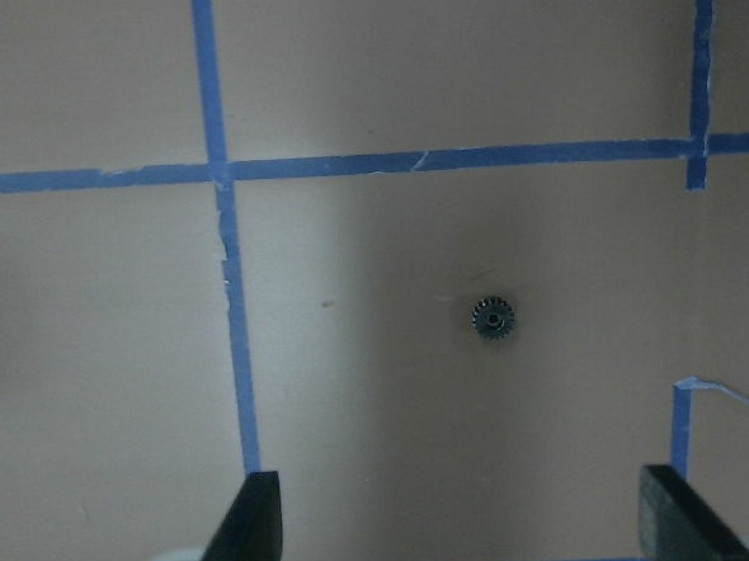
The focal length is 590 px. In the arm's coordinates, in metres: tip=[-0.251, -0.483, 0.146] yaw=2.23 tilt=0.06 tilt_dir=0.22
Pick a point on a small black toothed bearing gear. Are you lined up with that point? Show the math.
Small black toothed bearing gear: pixel (491, 317)
Where the gripper would land: (442, 326)
Offset right in the image ≈ 0.026 m
Offset up in the image ≈ 0.005 m
Image right, in the arm's axes = (cos(yaw), sin(yaw)) = (cos(2.23), sin(2.23)) = (-0.612, 0.790)
Image up, in the arm's axes = (-sin(yaw), cos(yaw)) = (-0.790, -0.612)
Move = offset right · image right + offset up · image up = 0.026 · (-0.612, 0.790) + 0.005 · (-0.790, -0.612) = (-0.020, 0.017) m
Goal = tip + move = (-0.251, -0.483) + (-0.020, 0.017) = (-0.271, -0.466) m
Distance to move = √((-0.020)² + 0.017²) = 0.026 m
Lined up (within 0.02 m)? 0.026 ≥ 0.02, so no
